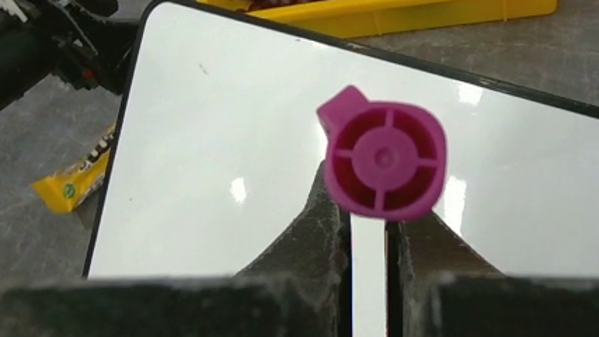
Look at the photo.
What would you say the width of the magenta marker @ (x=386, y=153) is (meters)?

0.018 meters.

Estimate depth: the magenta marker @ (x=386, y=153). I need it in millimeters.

81 millimeters.

